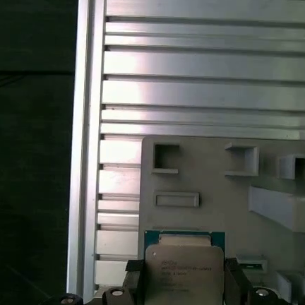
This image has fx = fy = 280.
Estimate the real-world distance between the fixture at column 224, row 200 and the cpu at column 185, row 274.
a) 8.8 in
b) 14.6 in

a

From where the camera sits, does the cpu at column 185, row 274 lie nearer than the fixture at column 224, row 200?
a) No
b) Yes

b

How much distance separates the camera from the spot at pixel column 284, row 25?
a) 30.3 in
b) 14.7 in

b

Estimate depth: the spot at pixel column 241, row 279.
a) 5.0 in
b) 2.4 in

a

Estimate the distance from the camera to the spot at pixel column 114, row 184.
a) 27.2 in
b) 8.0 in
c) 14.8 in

c

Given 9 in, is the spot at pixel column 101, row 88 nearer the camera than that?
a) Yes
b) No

b

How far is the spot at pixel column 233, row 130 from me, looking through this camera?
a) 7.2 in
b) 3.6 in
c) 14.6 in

c

